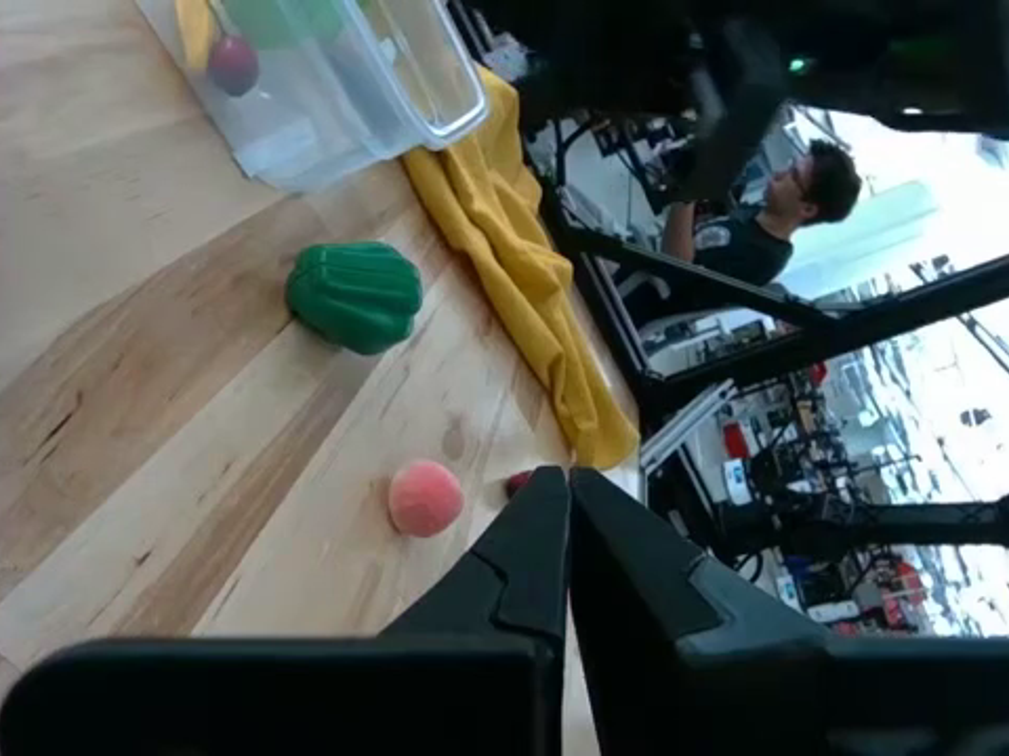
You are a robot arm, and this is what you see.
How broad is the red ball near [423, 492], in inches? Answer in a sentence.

It's about 1.2 inches across.

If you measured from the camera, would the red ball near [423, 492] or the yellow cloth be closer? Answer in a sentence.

That's the red ball.

